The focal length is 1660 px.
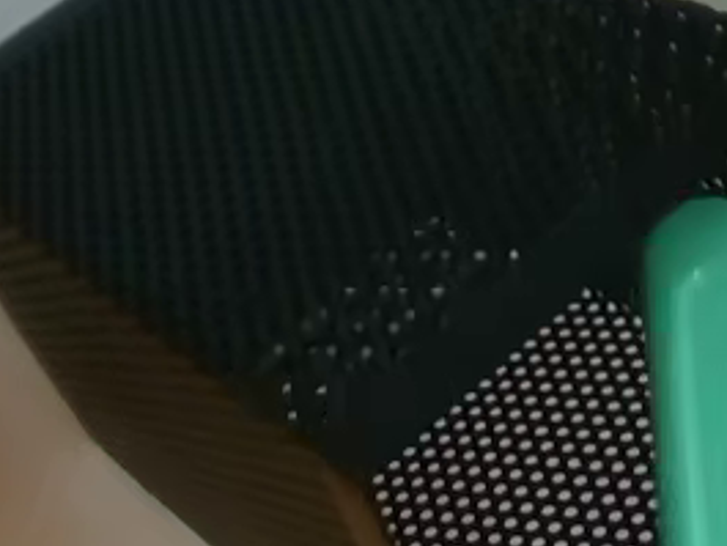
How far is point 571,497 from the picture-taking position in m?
0.23

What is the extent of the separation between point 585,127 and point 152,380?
6.1cm

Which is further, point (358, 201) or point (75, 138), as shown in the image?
point (75, 138)

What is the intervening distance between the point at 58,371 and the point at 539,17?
0.10 m

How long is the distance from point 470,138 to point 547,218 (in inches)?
0.69

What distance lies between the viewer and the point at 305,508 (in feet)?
0.59

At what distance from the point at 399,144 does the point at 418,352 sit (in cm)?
3.3

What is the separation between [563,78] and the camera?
0.19 meters

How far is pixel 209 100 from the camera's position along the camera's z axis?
0.687ft

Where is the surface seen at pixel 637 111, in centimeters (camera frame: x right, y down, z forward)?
(3.0, -1.8, 18.1)

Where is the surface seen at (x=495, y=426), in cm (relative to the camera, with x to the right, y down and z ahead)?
(1.9, 2.2, 24.1)

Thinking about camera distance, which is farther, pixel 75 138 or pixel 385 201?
pixel 75 138

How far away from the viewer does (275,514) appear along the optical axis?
0.19m

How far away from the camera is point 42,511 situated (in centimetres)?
27.3

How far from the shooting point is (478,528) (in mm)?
230

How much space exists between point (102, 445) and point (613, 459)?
84 millimetres

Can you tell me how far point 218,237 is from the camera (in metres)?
0.19

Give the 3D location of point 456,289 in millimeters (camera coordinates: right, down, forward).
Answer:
(10, 2, 170)

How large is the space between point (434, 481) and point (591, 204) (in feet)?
0.24

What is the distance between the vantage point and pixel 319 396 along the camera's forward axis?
6.54 inches
